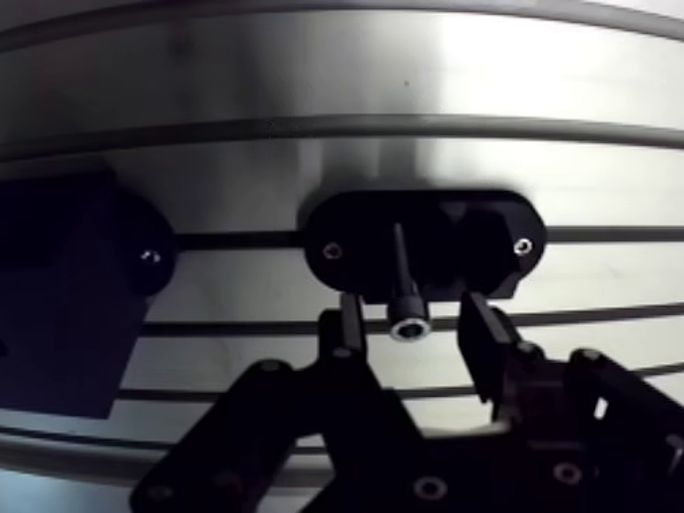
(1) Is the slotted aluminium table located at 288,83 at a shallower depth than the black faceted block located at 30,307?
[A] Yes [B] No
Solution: [B]
